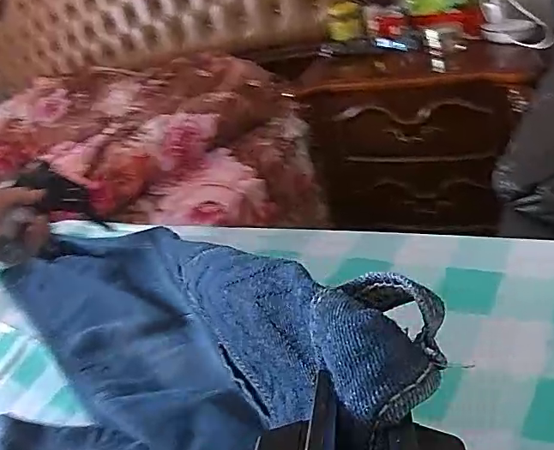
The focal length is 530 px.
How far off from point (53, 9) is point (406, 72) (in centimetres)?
170.8

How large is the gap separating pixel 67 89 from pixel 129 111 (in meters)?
0.676

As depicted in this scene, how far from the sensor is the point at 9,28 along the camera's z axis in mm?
2278

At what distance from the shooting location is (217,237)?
2.314 ft

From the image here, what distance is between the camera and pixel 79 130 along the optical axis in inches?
64.98

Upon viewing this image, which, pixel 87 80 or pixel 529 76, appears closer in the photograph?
pixel 529 76

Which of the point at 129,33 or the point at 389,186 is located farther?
the point at 129,33

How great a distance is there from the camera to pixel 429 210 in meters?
1.235

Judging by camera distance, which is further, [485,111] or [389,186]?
[389,186]

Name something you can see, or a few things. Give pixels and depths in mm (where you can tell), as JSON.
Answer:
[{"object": "pants", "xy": [370, 341]}, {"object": "dark wooden nightstand", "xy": [421, 135], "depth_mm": 1140}, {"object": "floral blanket", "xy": [147, 153], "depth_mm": 1220}]

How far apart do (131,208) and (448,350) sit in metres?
0.913

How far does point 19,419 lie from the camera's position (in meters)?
0.517

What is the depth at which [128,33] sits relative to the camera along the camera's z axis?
1915 millimetres

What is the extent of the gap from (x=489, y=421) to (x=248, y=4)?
152.4 centimetres

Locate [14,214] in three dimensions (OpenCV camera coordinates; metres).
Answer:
(-0.330, -0.017, 0.600)

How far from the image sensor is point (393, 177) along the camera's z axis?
1.237 meters

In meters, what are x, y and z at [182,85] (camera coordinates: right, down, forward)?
(-0.281, -0.403, 1.474)

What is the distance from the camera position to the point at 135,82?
5.456ft
